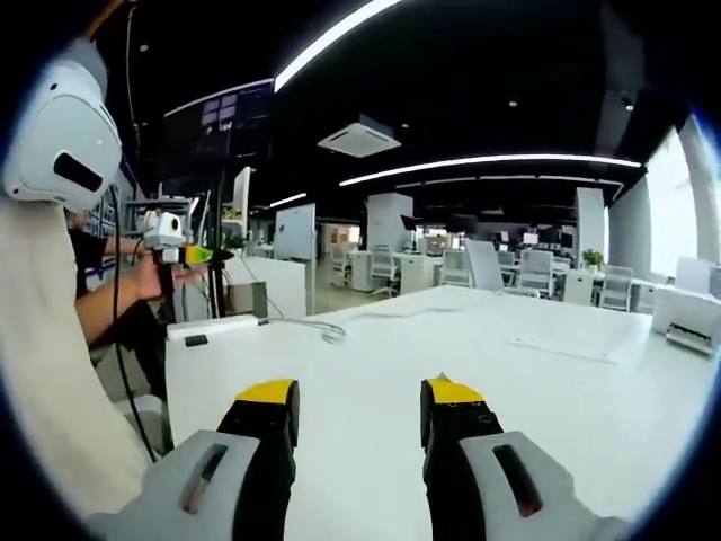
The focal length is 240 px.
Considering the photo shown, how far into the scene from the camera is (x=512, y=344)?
1.357 ft

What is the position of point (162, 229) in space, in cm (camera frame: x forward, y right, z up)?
(31.7, -35.9, 8.1)

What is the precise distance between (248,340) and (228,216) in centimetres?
315.2

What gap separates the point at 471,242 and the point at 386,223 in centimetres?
397.1

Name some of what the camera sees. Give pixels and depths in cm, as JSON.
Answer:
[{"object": "white table", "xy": [541, 382], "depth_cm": 25.9}]

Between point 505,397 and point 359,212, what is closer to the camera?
point 505,397

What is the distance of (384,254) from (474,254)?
2.824 m

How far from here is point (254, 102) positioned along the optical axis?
0.662 m

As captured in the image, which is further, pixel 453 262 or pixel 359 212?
pixel 359 212

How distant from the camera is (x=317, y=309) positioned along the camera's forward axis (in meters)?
3.353

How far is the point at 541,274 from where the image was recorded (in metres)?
2.318

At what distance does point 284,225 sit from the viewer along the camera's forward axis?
2.836 metres

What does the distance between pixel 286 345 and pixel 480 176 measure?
5.381 m

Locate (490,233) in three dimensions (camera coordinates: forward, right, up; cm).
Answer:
(484.5, 302.5, 92.2)

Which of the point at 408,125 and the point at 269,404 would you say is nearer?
the point at 269,404

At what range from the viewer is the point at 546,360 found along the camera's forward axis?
323mm

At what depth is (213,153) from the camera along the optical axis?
0.717m

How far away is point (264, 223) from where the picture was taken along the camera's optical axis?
194.14 inches
